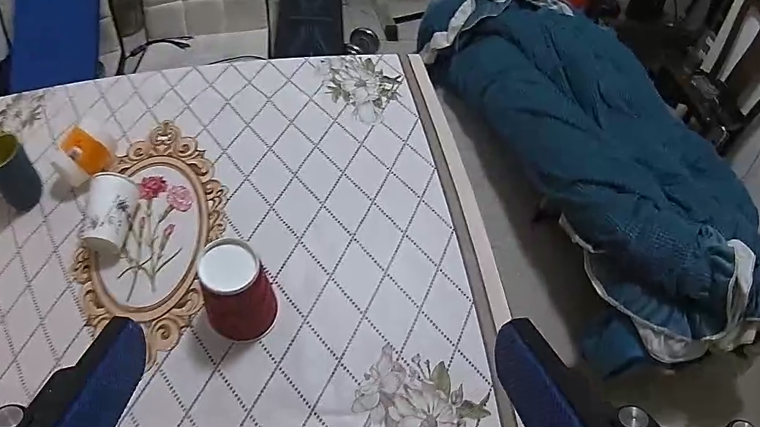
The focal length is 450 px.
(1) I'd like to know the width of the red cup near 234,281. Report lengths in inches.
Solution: 3 in
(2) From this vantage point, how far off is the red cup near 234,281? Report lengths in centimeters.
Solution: 44 cm
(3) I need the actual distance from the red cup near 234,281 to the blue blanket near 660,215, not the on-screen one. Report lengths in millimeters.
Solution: 1155 mm
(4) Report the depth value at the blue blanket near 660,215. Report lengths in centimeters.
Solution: 97 cm
